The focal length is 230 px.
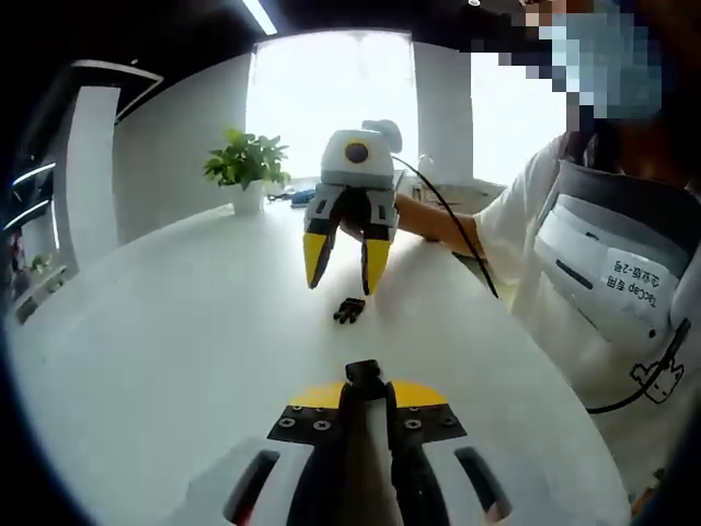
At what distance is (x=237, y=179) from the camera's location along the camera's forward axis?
73.0 centimetres

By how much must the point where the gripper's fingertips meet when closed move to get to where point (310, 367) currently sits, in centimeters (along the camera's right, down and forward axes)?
(-3.3, 1.5, 2.7)

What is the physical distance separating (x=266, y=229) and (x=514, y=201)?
542 mm

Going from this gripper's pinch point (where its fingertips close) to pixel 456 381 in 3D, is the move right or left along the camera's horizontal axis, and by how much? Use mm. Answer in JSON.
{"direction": "right", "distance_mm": 65}

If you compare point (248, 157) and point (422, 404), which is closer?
point (422, 404)

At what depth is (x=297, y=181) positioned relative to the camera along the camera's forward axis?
7.105 feet

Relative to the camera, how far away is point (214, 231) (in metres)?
0.581

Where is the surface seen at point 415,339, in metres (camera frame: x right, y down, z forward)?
(0.043, 0.052, 0.178)

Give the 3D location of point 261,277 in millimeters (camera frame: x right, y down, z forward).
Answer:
(-133, 5, 288)

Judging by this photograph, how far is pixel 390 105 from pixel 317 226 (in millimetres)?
2409

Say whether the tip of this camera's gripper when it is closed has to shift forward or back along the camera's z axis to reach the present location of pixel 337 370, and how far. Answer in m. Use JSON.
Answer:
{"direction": "forward", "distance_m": 0.025}

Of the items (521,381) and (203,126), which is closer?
(521,381)

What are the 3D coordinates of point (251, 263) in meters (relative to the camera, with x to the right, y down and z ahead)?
(-0.173, -0.017, 0.335)

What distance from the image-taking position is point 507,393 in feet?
0.381

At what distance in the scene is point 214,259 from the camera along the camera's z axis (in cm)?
36.1

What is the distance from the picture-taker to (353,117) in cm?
196.7

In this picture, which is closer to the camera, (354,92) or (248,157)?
(248,157)

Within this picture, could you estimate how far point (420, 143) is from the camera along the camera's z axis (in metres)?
2.010

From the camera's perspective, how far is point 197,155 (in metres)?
1.936

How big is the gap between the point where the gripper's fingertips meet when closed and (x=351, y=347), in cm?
4.7

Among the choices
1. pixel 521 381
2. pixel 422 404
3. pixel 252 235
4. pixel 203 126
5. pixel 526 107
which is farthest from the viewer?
pixel 203 126

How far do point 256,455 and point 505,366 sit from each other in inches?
6.55

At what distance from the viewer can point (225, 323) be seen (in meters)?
0.193

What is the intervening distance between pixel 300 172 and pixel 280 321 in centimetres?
235.0

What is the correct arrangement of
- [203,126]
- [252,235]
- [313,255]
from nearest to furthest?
[313,255]
[252,235]
[203,126]

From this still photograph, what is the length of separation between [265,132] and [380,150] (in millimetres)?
2486

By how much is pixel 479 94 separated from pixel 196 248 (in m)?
2.833
